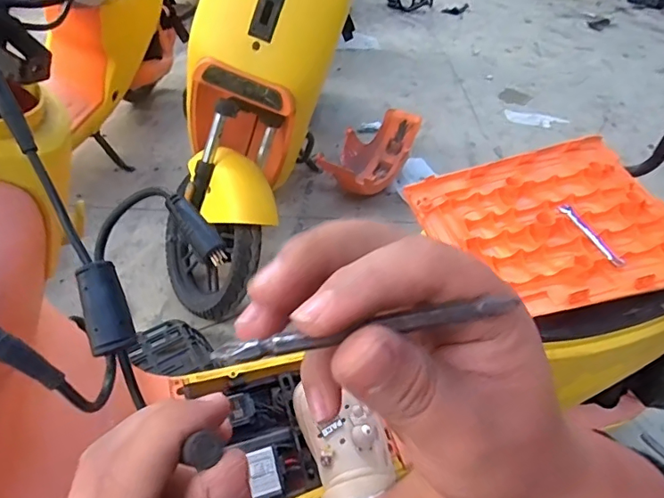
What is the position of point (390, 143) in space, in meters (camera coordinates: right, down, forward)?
(0.213, -0.381, 1.800)

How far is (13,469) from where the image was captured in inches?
14.14

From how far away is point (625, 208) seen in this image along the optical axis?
0.63 meters

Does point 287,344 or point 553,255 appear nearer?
point 287,344

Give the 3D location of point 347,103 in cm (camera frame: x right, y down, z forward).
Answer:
(6.3, -60.9, 208.4)

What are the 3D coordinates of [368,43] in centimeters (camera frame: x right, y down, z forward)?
(18.8, -106.1, 255.9)

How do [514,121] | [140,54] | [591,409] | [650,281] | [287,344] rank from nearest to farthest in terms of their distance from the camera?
[287,344] → [650,281] → [591,409] → [140,54] → [514,121]

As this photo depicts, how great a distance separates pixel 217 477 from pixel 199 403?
26 millimetres

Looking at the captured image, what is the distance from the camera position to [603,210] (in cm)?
63.3

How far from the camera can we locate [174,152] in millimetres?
1745

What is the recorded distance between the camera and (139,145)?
1821mm

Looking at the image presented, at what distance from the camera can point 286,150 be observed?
123.3cm

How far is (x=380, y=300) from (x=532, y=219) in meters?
0.53

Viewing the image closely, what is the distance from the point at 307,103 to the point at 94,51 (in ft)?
2.68

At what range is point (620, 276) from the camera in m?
0.56

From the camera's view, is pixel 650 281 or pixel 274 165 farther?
pixel 274 165

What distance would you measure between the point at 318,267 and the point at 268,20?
0.98 meters

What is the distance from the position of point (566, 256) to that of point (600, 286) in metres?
0.05

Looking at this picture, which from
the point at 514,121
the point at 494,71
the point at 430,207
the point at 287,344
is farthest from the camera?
the point at 494,71

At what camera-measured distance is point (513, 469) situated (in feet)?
0.56

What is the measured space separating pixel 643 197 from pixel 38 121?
678mm

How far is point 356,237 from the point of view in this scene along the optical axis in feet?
0.57
